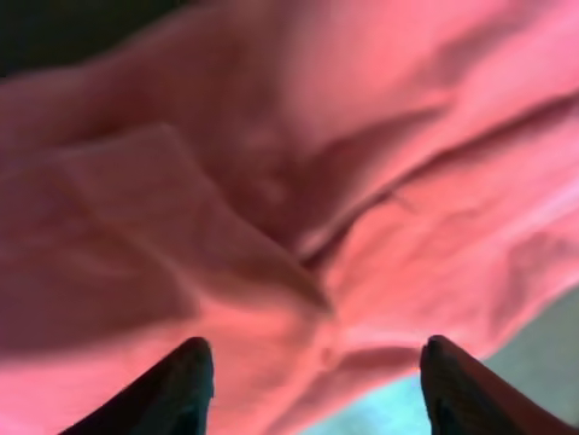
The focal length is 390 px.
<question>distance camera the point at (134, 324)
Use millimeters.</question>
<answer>The point at (134, 324) sits about 136 mm away.</answer>
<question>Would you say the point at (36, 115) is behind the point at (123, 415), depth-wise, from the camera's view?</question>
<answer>Yes.</answer>
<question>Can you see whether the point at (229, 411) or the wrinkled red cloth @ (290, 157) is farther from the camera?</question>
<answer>the point at (229, 411)</answer>
